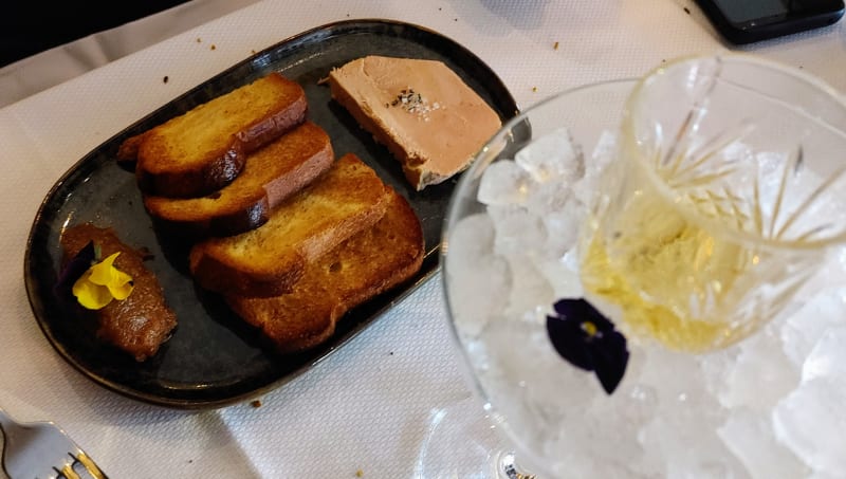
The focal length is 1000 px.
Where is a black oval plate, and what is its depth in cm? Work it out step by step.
Position in the image: (202, 316)
Edge pixels: (75, 367), (452, 41)
Apparent size = sqrt((452 - 75)^2 + (367 - 41)^2) = 498 px
Physical size: about 24.8 cm
Distance from the camera = focal length * physical size / apparent size = 1000 * 24.8 / 498 = 49.8 cm
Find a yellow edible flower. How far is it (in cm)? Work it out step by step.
Position in the image: (103, 284)
Edge pixels: (76, 297), (127, 274)
Apparent size = sqrt((127 - 76)^2 + (297 - 274)^2) = 56 px
Physical size: about 2.6 cm
Distance from the camera = focal length * physical size / apparent size = 1000 * 2.6 / 56 = 46.4 cm
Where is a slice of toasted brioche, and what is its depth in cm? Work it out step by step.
Position in the image: (292, 233)
Edge pixels: (201, 286), (381, 180)
Apparent size = sqrt((381 - 201)^2 + (286 - 180)^2) = 209 px
Physical size: about 10.4 cm
Distance from the camera = focal length * physical size / apparent size = 1000 * 10.4 / 209 = 49.8 cm
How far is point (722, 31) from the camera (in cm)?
62.7
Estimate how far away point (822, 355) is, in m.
0.37
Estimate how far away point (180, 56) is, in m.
0.59
